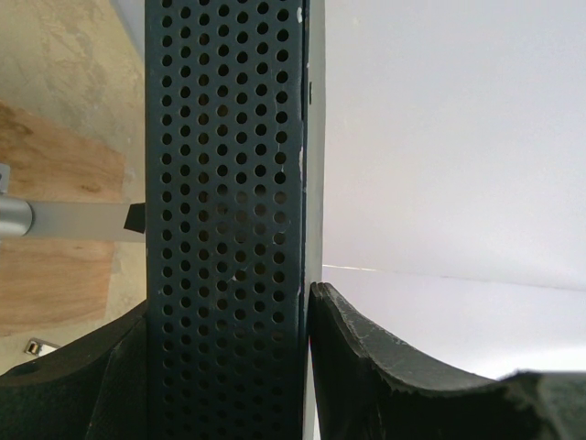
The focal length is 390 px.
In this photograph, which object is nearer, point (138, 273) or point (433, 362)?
point (433, 362)

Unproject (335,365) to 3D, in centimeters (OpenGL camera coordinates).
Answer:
(1.1, -3.7, -10.0)

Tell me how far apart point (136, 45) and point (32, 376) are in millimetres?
581

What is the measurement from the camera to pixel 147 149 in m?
0.10

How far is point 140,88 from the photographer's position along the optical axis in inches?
21.99

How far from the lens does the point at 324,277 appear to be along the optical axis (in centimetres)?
109.3

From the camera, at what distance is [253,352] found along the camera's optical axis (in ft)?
0.32

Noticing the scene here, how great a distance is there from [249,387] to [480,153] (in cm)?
67.8

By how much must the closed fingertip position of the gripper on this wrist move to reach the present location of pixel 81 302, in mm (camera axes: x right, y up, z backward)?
(-240, -74, -312)

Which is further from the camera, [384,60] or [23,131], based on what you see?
[384,60]

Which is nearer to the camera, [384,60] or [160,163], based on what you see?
[160,163]

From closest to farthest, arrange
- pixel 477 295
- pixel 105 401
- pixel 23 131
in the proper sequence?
pixel 105 401
pixel 23 131
pixel 477 295

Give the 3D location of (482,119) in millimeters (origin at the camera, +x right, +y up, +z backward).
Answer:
(288, 153, -615)

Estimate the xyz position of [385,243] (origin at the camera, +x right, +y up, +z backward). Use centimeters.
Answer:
(22.6, -5.7, -97.7)

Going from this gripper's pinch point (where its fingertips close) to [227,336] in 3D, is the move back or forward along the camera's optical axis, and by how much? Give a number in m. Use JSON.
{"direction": "back", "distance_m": 0.048}

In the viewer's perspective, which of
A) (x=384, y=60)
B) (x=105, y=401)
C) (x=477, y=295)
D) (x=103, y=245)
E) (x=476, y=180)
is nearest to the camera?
(x=105, y=401)

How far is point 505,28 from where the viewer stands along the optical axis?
0.49m

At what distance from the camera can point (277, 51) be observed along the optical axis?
93 millimetres

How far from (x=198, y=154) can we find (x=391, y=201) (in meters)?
0.76

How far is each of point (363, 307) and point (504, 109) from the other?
1.983 ft

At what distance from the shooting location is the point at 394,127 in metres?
0.65

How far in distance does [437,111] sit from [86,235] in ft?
1.72

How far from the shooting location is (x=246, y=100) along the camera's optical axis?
0.315 ft

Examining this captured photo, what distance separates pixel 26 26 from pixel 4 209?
0.21m

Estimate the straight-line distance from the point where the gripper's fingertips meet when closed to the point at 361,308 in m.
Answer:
0.94

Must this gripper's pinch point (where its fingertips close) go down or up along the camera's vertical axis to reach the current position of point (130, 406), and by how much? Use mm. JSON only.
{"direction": "down", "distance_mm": 17}

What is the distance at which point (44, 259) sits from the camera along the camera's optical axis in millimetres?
398
